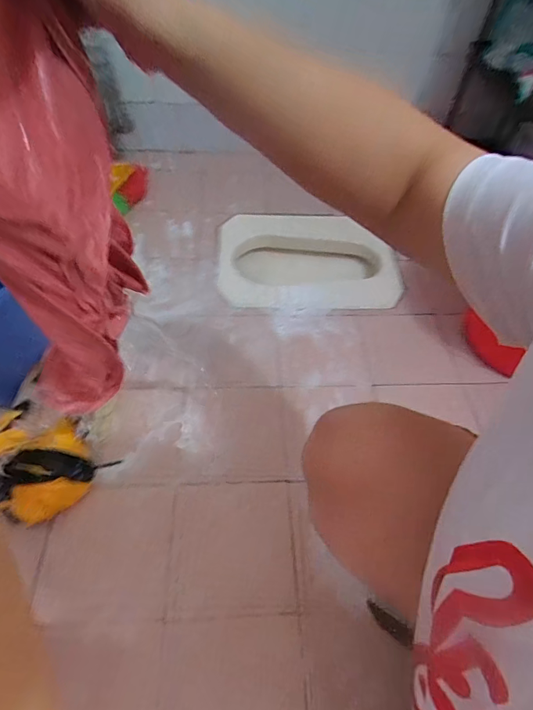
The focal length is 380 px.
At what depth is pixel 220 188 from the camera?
3.595 ft

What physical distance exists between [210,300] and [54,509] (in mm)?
538

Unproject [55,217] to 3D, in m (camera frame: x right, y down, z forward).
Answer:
(-0.152, -0.099, 0.275)

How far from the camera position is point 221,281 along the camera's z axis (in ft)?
3.186

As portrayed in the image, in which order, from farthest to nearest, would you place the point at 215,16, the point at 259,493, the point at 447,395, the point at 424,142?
the point at 447,395
the point at 259,493
the point at 424,142
the point at 215,16

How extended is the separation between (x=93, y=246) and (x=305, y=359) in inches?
23.13

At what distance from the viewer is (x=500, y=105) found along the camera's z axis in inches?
40.81

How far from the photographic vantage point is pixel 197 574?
597 millimetres

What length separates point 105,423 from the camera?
0.701 m

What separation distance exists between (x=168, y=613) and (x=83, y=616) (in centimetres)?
11.8

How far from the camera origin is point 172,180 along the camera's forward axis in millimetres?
1073

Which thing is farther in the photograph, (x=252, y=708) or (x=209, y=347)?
(x=209, y=347)

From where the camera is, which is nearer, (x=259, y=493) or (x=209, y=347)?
(x=259, y=493)

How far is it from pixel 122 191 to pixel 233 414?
72.3 cm

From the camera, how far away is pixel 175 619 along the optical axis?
22.21 inches

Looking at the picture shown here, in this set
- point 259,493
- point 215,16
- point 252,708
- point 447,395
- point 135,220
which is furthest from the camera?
point 135,220

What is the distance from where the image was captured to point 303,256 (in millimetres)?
1142

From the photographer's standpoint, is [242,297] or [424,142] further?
[242,297]

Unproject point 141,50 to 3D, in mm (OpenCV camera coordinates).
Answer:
(-87, -214, 267)

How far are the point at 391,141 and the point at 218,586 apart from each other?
627mm

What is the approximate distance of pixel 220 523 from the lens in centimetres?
64.1

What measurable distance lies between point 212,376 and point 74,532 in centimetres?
36.4

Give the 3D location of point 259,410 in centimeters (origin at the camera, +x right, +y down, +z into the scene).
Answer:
(-1.5, 11.2, 76.7)
